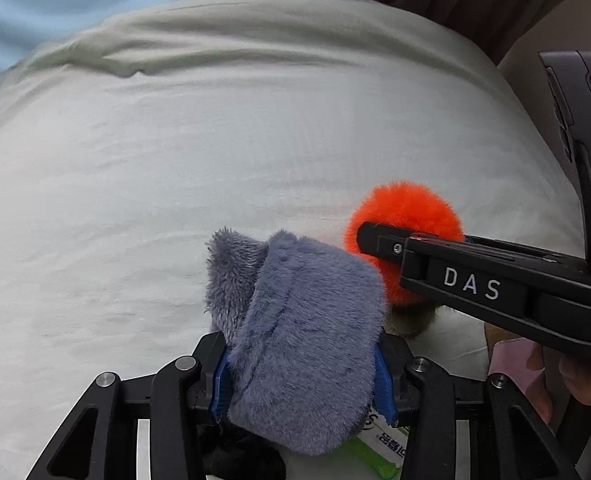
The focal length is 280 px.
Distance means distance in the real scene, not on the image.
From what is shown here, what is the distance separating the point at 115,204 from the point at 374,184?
9.08 inches

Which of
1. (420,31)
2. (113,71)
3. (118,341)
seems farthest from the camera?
(420,31)

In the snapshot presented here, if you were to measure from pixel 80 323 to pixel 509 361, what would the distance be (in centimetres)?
35.2

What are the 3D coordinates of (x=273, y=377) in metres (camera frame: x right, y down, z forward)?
(-0.007, 0.043, 0.079)

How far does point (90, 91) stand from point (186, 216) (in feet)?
0.749

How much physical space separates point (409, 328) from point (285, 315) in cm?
9.8

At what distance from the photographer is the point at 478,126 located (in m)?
0.343

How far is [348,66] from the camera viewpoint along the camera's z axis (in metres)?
0.317

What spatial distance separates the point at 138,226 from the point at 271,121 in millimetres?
157

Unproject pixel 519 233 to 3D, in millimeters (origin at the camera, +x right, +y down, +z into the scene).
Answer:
(290, -10, 278)

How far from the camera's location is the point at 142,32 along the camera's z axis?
24.1cm

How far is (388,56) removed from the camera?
1.140 ft

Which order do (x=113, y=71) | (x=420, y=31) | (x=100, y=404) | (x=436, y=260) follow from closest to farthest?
(x=100, y=404), (x=436, y=260), (x=113, y=71), (x=420, y=31)

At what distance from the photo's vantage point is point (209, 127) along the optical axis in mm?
239

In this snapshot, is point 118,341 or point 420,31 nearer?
point 118,341

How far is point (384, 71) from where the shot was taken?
1.092 feet

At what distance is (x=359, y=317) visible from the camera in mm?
91

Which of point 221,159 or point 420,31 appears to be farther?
point 420,31

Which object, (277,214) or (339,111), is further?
(339,111)

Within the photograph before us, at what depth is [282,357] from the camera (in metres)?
0.081

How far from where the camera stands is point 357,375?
0.082 meters

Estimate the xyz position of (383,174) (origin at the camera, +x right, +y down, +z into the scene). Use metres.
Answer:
(0.086, -0.065, 0.261)

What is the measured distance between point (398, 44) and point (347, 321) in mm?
453
